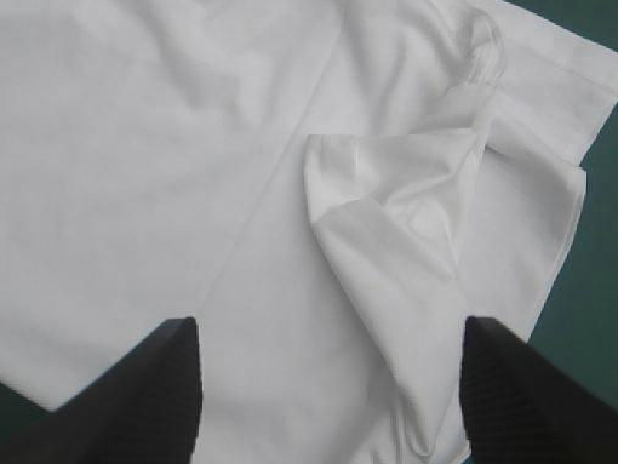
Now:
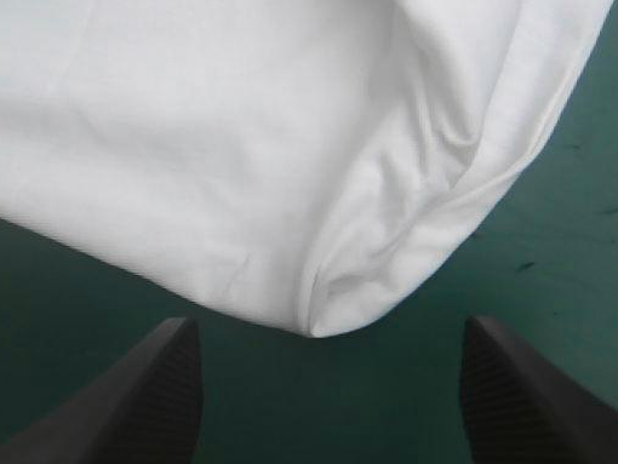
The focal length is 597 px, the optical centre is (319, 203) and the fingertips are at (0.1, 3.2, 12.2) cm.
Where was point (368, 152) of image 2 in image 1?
[365, 446]
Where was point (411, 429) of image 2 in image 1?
out of view
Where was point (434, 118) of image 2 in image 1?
[407, 434]
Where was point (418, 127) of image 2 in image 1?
[397, 437]
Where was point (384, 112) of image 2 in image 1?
[376, 420]
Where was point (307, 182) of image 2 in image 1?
[323, 453]
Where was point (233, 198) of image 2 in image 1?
[273, 456]
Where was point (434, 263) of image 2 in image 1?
out of view
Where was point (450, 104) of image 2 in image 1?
[417, 430]
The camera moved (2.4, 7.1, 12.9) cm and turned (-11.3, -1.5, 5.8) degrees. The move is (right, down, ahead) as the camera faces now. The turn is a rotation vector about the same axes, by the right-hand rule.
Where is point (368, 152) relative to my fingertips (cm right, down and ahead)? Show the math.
In image 1: (365, 446)
Lens distortion: small
Without the rotation = (365, 446) rotated by (11.3, 1.5, -5.8) degrees = (395, 312)
Shift in y = 312 - 152 = 160 px
Pixels from centre = 312 - 203 = 109 px
Depth = (focal length * move down - pixels from centre * move ahead) / shift = (597 * 7.1 - 109 * 12.9) / 160 = (4238.7 - 1406.1) / 160 = 2832.6 / 160 = 17.7 cm
Right of the camera = (x - centre x) * depth / focal length = (368 - 319) * 17.7 / 597 = 1.5 cm
Down from the camera = (y - centre y) * depth / focal length = (152 - 203) * 17.7 / 597 = -1.5 cm
From the fingertips = (right, down, depth) - fingertips = (1.5, -1.5, 17.7) - (0.1, 3.2, 12.2) = (1.4, -4.7, 5.5) cm
Between the fingers? no
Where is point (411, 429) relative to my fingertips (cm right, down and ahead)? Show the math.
In image 1: out of view, so can't triangulate
Estimated depth: about 20.1 cm
Right of the camera = (x - centre x) * depth / focal length = (411 - 319) * 20.1 / 597 = 3.1 cm
Down from the camera = (y - centre y) * depth / focal length = (429 - 203) * 20.1 / 597 = 7.6 cm
From the fingertips = (right, down, depth) - fingertips = (3.1, 7.6, 20.1) - (0.1, 3.2, 12.2) = (3.0, 4.4, 7.9) cm
Between the fingers? no
